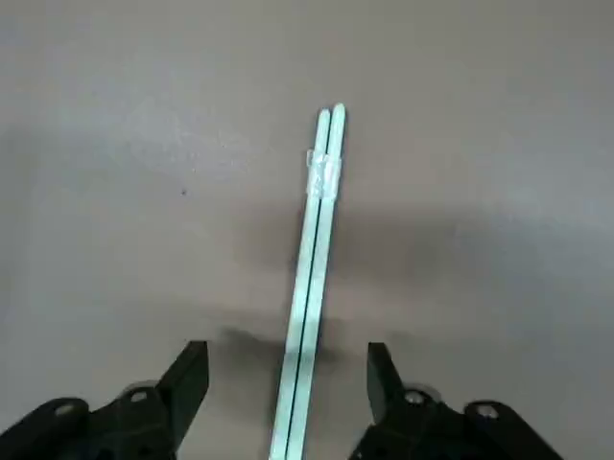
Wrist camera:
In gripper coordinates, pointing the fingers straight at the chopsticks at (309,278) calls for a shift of 8 mm right and 28 mm up.
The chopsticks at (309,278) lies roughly 36 mm from the fingertips.
